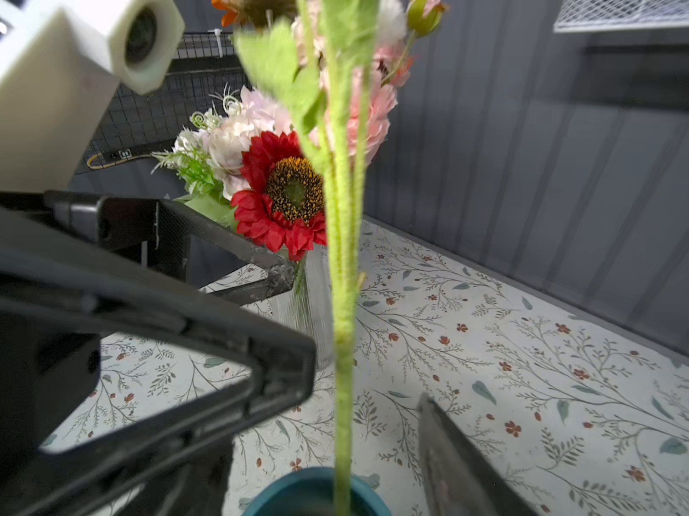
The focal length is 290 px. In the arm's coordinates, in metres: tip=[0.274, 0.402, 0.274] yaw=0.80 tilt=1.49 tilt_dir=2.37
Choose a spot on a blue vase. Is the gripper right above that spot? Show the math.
Blue vase: pixel (298, 495)
Where the gripper would land: (330, 486)
Offset right in the picture ≈ -0.013 m
Offset up in the picture ≈ 0.001 m
Picture right, in the arm's axes = (cos(yaw), sin(yaw)) = (cos(0.80), sin(0.80)) = (0.697, 0.717)
Picture up, in the arm's axes = (-sin(yaw), cos(yaw)) = (-0.717, 0.697)
Move = offset right × picture right + offset up × picture up = -0.013 × (0.697, 0.717) + 0.001 × (-0.717, 0.697) = (-0.010, -0.009) m
Target = tip + move = (0.274, 0.402) + (-0.010, -0.009) = (0.264, 0.393) m
Distance to move = √((-0.010)² + (-0.009)²) = 0.013 m
Lined up (within 0.02 m)? 0.013 < 0.02, so yes
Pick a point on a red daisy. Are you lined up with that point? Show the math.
Red daisy: pixel (280, 216)
Where the gripper would land: (330, 486)
Offset right in the picture ≈ -0.033 m
Offset up in the picture ≈ 0.152 m
Picture right, in the arm's axes = (cos(yaw), sin(yaw)) = (cos(0.80), sin(0.80)) = (0.697, 0.717)
Picture up, in the arm's axes = (-sin(yaw), cos(yaw)) = (-0.717, 0.697)
Move = offset right × picture right + offset up × picture up = -0.033 × (0.697, 0.717) + 0.152 × (-0.717, 0.697) = (-0.132, 0.082) m
Target = tip + move = (0.274, 0.402) + (-0.132, 0.082) = (0.142, 0.484) m
Distance to move = √((-0.132)² + 0.082²) = 0.155 m
Lined up (within 0.02 m)? 0.155 ≥ 0.02, so no
